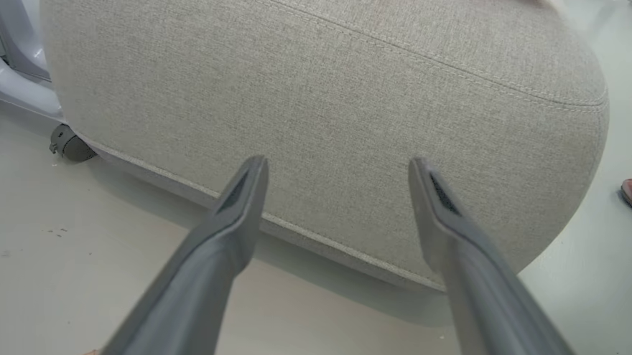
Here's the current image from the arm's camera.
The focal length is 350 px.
| front-most of pixel x=44, y=171, pixel x=551, y=236 | pixel x=551, y=236 |
| pixel x=201, y=266 observed depth | 7.0 cm |
| which nearer pixel x=426, y=175 or pixel x=434, y=138 | pixel x=426, y=175 |
| measured distance pixel x=426, y=175 to pixel x=551, y=236 | 27.5 cm |
| pixel x=289, y=131 observed depth | 28.5 cm |
| pixel x=324, y=81 distance from lens | 25.8 cm |
| pixel x=201, y=266 ↔ pixel x=44, y=171 distance | 54.6 cm |
